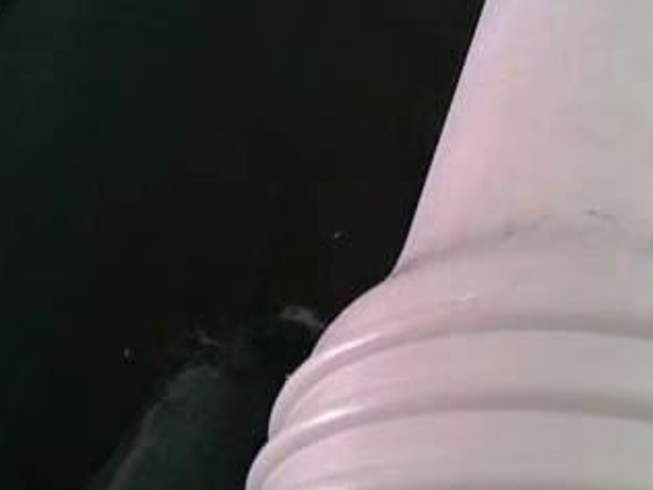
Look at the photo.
- the loose white leg tube seen at column 618, row 158 distance to camera: 6 cm
- sensor-to-spot at column 337, row 429 distance: 6 cm
- lens-to-spot at column 484, row 36 distance: 9 cm
- the spot at column 484, row 36 ↔ the spot at column 366, row 389 distance: 5 cm
- est. distance the spot at column 337, row 429 to the loose white leg tube seen at column 618, row 158: 3 cm
